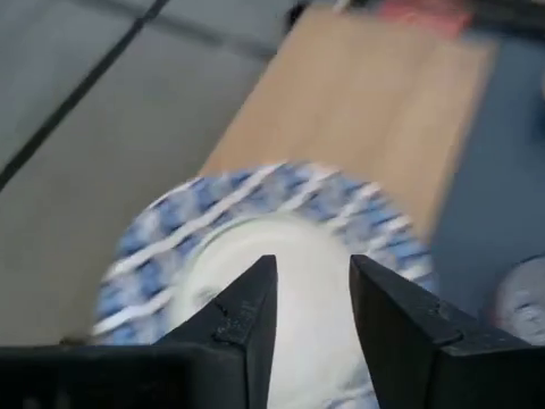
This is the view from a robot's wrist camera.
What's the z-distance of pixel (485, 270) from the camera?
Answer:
Roughly 0.403 m.
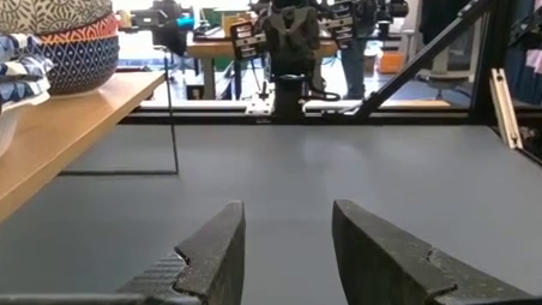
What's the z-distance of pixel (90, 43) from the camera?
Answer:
Roughly 0.365 m.
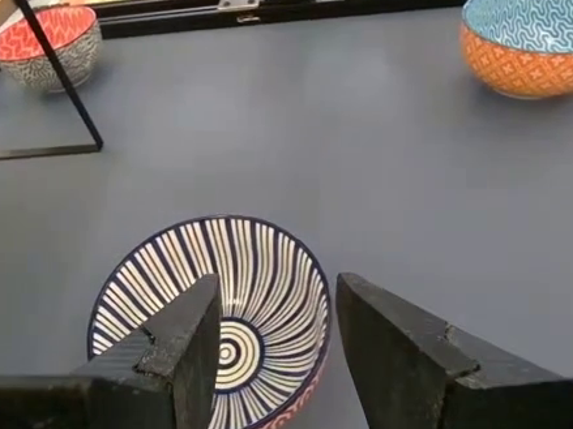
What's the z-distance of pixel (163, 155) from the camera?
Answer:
Roughly 0.387 m.
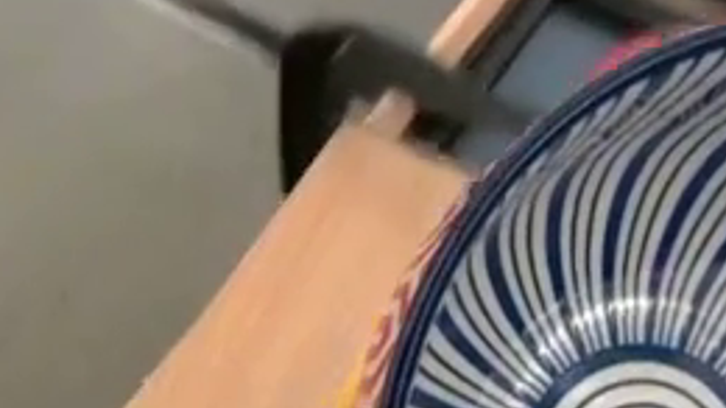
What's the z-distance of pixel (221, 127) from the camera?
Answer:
Roughly 1.305 m.
